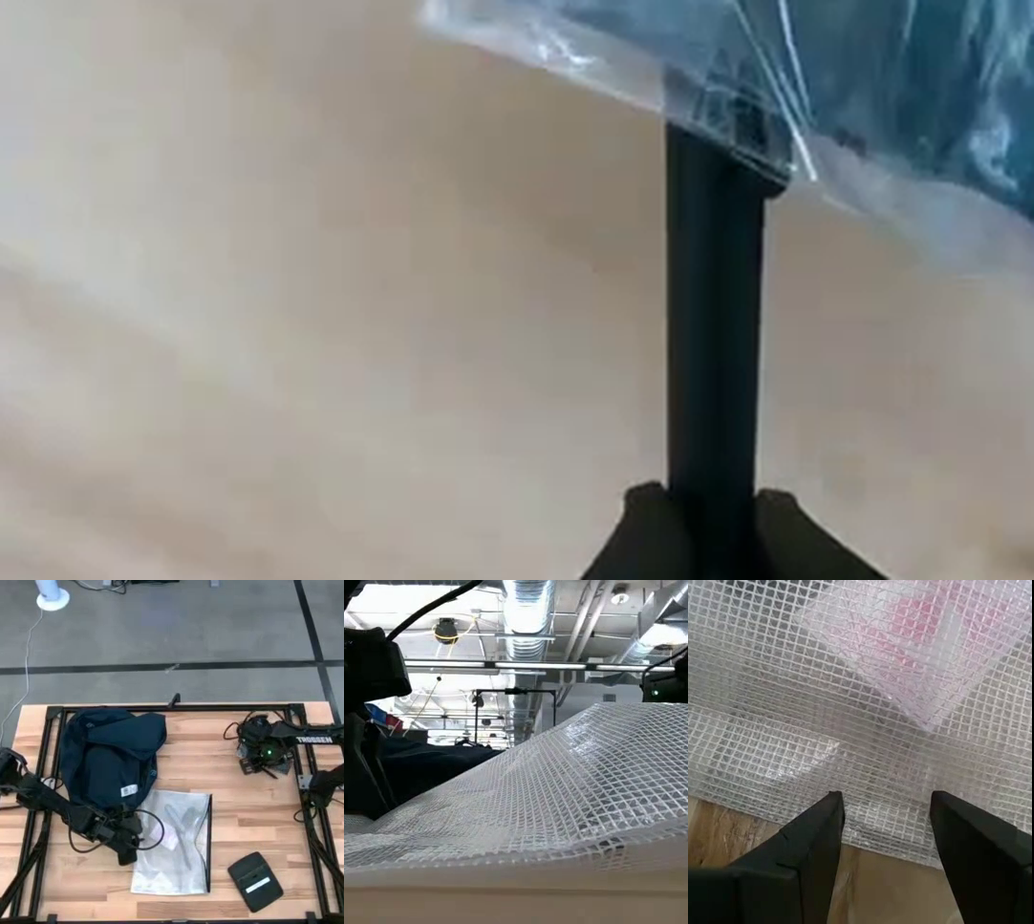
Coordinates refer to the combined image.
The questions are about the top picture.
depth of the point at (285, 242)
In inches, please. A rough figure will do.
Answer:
5 in
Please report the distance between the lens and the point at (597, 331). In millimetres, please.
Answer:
138 mm
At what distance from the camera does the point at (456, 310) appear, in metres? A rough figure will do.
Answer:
0.14 m
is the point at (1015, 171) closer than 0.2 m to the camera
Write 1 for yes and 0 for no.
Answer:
1
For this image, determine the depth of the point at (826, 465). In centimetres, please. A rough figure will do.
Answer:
14 cm
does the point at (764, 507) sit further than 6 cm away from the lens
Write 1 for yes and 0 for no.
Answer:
1
